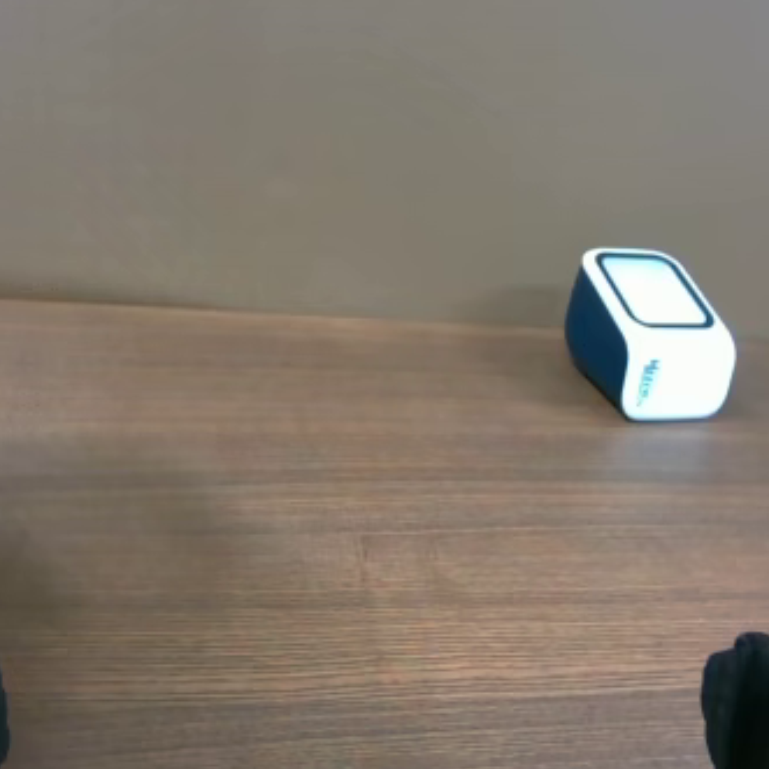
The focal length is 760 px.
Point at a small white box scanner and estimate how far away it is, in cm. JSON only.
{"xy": [651, 342], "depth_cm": 51.3}
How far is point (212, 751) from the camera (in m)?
0.278
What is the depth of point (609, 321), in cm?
53.2
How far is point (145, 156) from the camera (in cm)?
55.9
